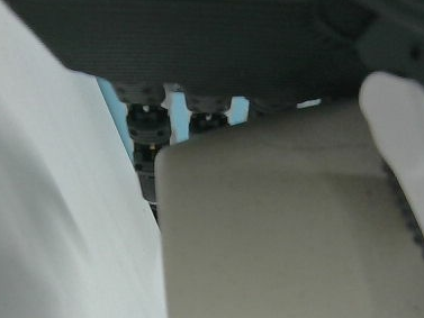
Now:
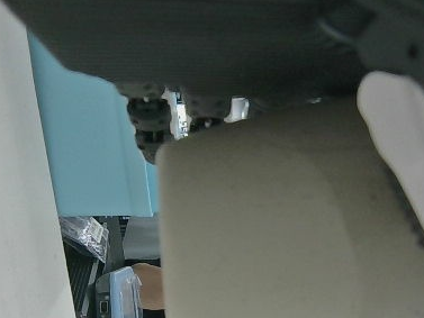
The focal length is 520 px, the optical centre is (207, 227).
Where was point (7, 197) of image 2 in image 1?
[93, 158]
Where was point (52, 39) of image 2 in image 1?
on the gripper
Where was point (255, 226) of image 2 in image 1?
moved
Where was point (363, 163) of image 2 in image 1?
moved
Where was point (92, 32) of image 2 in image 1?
on the gripper
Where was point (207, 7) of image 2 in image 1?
on the gripper
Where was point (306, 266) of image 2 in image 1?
moved
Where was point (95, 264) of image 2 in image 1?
hidden
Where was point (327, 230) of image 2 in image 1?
moved
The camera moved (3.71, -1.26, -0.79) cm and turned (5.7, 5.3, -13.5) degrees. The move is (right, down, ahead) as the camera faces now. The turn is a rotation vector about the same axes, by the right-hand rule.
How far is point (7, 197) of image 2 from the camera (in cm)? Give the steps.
Same point in image 1: (93, 158)
Lens distortion: small
Corrected for the turn = (93, 158) rotated by (-5.7, -5.3, 13.5) degrees = (57, 178)
Shift in x = 57 - 7 = 50 px
Pixels from centre = 57 - 207 = -150 px
Depth = (focal length · move right - pixels from centre · move ahead) / shift = (520 · 3.71 - (-150) · (-0.79)) / 50 = (1929.2 - 118.5) / 50 = 1810.7 / 50 = 36.2 cm
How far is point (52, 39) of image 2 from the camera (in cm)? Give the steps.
Same point in image 1: it moves with the camera, so can't triangulate
Depth ≈ 8.6 cm
